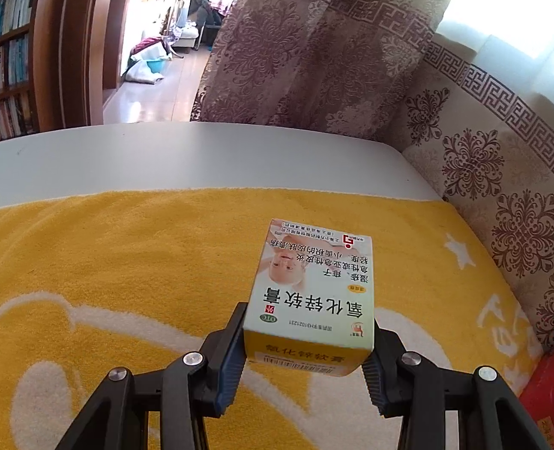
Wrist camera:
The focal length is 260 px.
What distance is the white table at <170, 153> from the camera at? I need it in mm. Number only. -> 280
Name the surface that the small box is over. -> A yellow and white patterned cloth.
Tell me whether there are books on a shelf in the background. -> Yes, there are books on a shelf at the upper left.
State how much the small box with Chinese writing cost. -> Can't tell its price from the photo.
